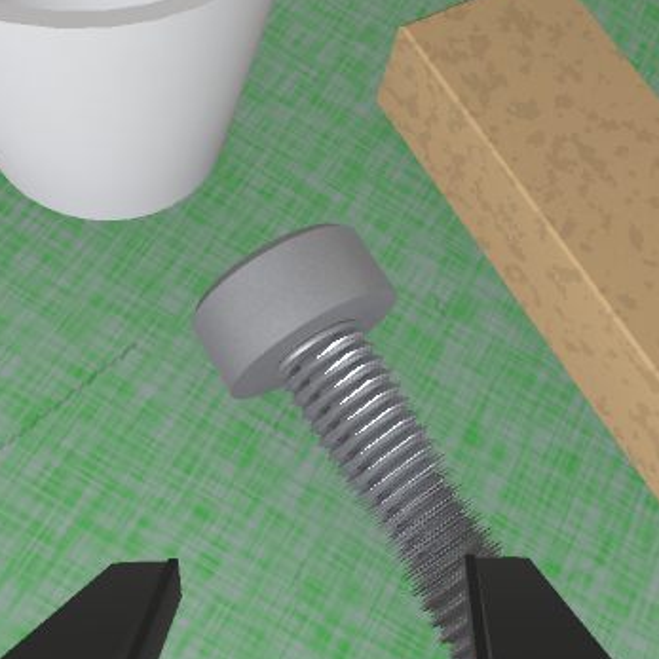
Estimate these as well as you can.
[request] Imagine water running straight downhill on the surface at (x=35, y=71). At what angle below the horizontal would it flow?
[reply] 82°
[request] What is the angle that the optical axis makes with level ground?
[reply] 68°
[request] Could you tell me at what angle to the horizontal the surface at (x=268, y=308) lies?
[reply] 28°
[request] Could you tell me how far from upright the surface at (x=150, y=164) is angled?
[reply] 8°
